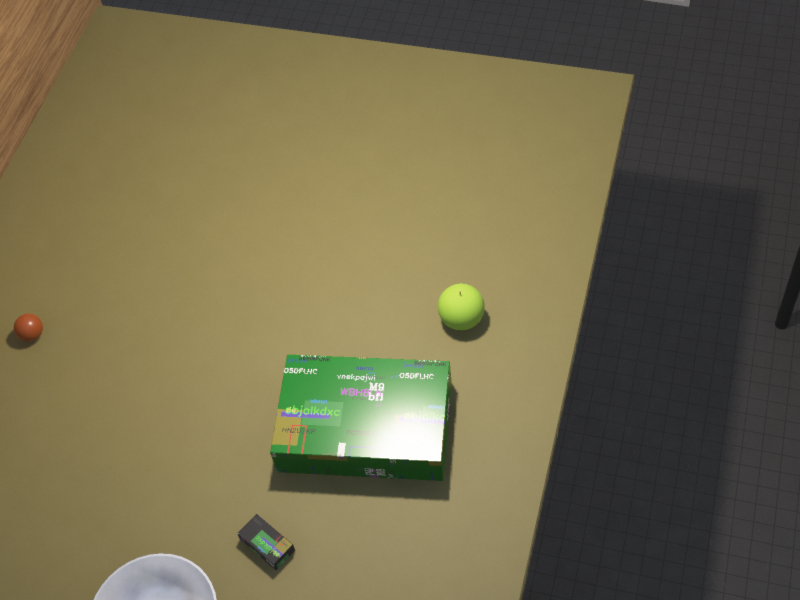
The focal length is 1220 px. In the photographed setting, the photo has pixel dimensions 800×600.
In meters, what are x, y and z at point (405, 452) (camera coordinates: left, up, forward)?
(-0.007, -0.204, 1.633)

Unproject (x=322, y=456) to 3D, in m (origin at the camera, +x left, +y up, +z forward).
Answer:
(0.105, -0.211, 1.644)

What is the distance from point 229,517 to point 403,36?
187.6 centimetres

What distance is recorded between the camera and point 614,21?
3.21m

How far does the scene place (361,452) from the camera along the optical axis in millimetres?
1638

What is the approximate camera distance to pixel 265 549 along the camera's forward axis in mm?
1615

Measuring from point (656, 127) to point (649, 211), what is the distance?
26.2 centimetres

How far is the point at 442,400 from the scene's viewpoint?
1673 mm

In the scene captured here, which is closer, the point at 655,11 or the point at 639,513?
the point at 639,513

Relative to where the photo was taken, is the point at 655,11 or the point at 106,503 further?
the point at 655,11

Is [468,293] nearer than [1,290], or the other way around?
[468,293]

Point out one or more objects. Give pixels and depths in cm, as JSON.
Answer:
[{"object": "ball", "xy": [28, 327], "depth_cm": 182.6}]

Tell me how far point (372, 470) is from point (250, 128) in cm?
69.4

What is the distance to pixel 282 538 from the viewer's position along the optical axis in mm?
1621

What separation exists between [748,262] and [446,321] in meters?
1.21

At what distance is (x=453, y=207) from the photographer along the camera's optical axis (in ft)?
6.35

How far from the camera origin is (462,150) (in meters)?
2.00

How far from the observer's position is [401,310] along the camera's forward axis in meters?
1.83
